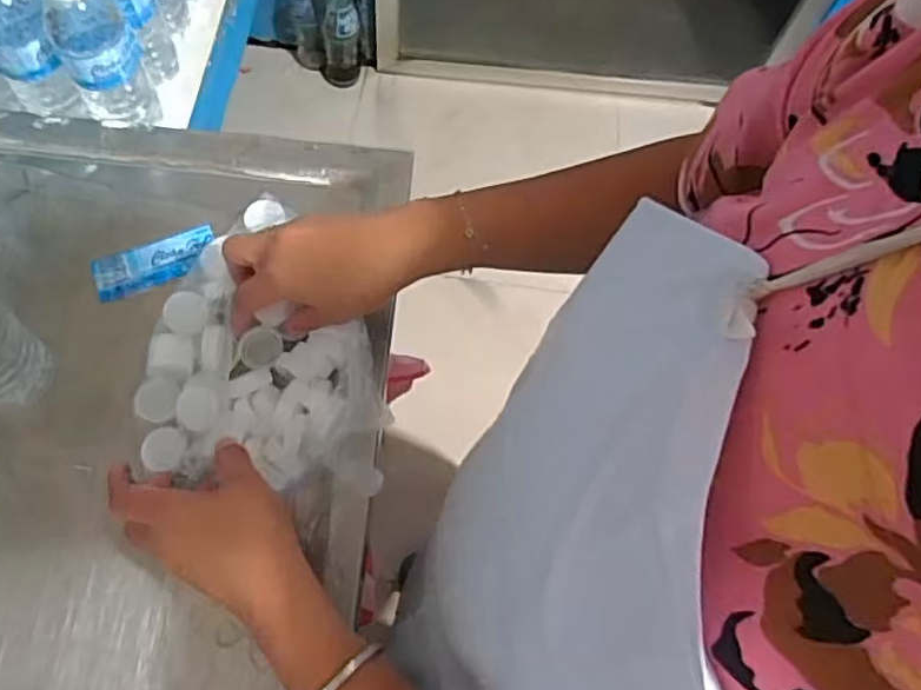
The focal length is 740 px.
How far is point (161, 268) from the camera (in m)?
0.565
